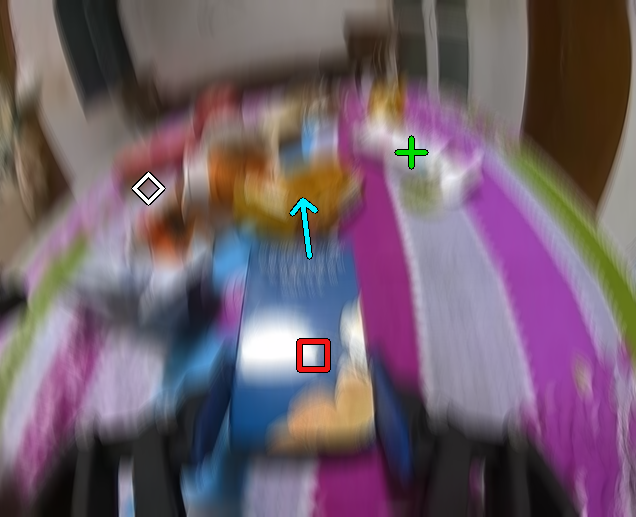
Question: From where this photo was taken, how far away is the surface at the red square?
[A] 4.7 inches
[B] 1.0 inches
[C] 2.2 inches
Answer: [A] 4.7 inches

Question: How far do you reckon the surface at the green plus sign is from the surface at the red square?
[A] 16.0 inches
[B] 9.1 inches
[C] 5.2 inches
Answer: [B] 9.1 inches

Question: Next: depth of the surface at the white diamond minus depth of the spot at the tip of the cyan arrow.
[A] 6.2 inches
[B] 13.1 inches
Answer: [A] 6.2 inches

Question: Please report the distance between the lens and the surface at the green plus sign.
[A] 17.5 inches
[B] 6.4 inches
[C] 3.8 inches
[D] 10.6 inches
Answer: [D] 10.6 inches

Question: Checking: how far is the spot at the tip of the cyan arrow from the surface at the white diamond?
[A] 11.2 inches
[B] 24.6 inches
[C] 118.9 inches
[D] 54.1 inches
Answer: [A] 11.2 inches

